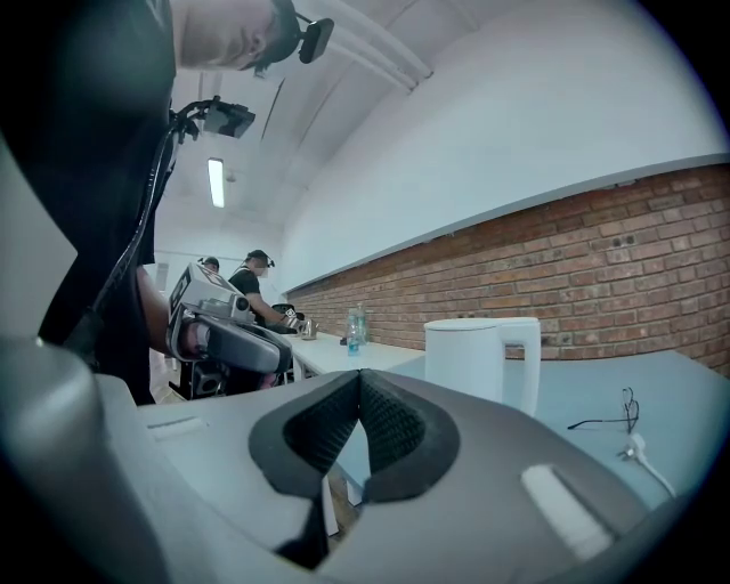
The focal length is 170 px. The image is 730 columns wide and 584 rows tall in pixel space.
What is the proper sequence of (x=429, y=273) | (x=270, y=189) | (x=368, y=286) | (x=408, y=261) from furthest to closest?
(x=270, y=189) → (x=368, y=286) → (x=408, y=261) → (x=429, y=273)

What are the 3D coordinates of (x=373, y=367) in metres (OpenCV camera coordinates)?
(0.051, 0.367, 0.727)

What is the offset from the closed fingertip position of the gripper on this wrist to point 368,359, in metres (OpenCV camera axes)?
(0.043, 0.335, 0.755)

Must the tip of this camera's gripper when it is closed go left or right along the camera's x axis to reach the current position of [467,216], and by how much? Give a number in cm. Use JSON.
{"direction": "right", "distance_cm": 49.4}

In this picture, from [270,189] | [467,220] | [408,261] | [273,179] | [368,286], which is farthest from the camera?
[270,189]

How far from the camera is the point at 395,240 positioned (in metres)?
1.05

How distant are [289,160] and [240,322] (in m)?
2.76

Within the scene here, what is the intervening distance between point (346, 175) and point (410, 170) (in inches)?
36.44

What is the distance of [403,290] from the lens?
1149mm

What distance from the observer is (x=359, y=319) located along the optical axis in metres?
1.25

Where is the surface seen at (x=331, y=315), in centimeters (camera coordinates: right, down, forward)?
(-35.1, 33.6, 193.0)

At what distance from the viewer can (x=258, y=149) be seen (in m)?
1.78

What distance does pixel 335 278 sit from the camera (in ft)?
6.30

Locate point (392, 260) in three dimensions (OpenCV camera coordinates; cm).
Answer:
(22.7, -18.7, 124.8)

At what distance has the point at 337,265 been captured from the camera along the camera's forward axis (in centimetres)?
162.4

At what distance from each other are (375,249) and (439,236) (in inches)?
17.25

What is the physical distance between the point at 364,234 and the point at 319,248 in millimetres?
856

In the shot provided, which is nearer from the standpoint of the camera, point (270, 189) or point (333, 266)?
point (333, 266)

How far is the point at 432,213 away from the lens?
84.4cm

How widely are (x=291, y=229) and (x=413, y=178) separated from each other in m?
2.92

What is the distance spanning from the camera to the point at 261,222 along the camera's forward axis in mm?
3572

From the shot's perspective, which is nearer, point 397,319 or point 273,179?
point 397,319

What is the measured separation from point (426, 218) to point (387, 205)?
0.36m

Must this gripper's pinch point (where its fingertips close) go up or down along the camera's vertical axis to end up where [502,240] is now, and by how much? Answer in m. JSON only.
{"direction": "up", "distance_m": 0.271}

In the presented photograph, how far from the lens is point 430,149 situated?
2.769 feet

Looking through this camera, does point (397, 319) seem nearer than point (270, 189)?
Yes

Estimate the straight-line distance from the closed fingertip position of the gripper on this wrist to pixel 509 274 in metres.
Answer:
0.87
